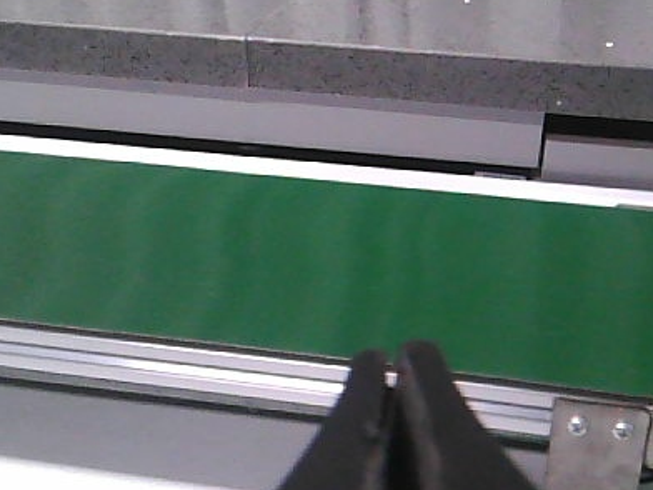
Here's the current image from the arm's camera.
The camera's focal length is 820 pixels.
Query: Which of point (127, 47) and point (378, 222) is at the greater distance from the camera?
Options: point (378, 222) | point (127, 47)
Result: point (127, 47)
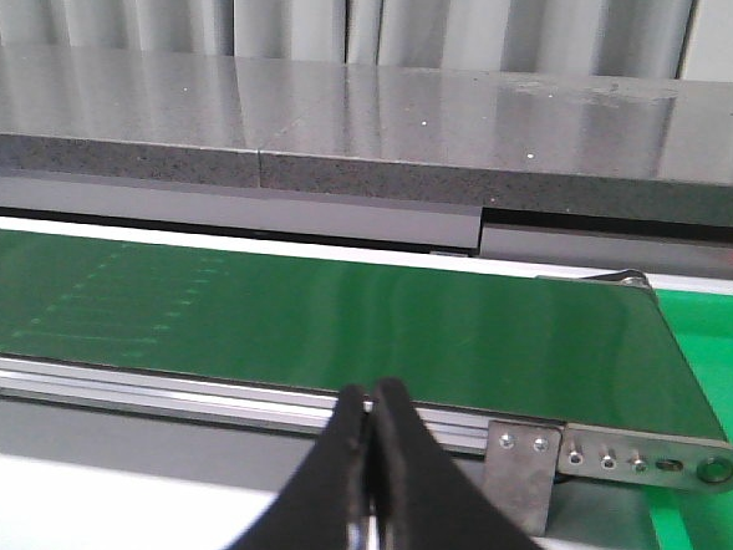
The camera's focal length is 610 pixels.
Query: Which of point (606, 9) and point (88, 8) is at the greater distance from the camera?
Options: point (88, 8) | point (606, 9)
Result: point (88, 8)
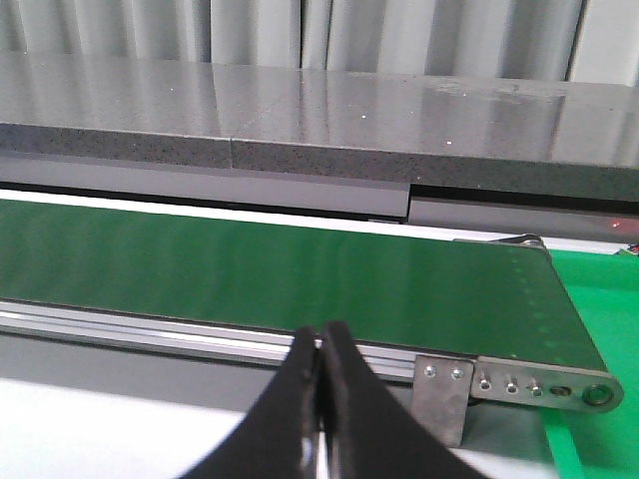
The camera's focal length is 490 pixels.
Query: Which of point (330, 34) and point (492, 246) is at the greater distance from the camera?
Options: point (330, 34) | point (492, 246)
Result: point (330, 34)
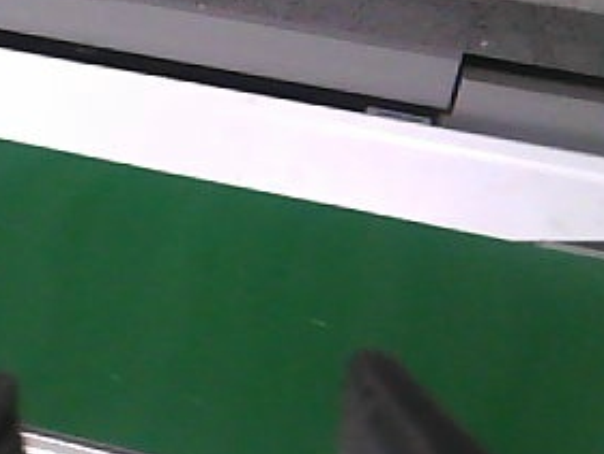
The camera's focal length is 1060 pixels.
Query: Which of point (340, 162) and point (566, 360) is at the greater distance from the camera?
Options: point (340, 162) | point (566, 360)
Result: point (340, 162)
